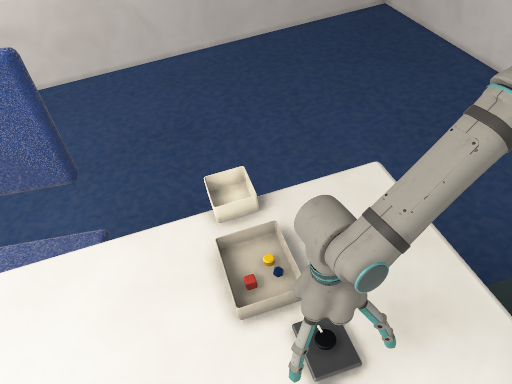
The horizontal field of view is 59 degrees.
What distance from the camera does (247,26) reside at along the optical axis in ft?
12.94

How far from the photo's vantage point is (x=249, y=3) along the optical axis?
382.6 cm

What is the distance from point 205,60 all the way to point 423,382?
3.35 meters

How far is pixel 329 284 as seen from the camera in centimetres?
70.8

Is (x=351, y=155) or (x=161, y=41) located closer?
(x=351, y=155)

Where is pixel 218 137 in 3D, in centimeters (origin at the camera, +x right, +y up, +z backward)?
(-23.9, 34.8, -289.0)

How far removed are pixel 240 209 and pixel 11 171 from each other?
0.75 meters

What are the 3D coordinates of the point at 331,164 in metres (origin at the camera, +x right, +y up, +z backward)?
(0.423, 0.154, -2.536)

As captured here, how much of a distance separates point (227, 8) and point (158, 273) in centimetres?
320.0

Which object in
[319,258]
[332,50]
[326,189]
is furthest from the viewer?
[332,50]

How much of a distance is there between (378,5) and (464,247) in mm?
2918

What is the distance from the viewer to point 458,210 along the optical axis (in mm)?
2153

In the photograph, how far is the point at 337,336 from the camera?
905 millimetres

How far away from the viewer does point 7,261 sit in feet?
5.17

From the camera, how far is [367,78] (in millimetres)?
3191

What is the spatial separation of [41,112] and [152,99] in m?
2.15

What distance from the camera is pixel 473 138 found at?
22.06 inches

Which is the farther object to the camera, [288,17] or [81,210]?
[288,17]

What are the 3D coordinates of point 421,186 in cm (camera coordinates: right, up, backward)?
(21.0, 0.7, -57.5)

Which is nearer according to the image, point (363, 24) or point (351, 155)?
point (351, 155)

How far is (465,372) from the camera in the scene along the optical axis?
32.93 inches

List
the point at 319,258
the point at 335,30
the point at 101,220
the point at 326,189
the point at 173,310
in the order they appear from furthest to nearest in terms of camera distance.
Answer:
the point at 335,30 > the point at 101,220 > the point at 326,189 > the point at 173,310 > the point at 319,258

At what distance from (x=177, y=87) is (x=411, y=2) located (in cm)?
206.4
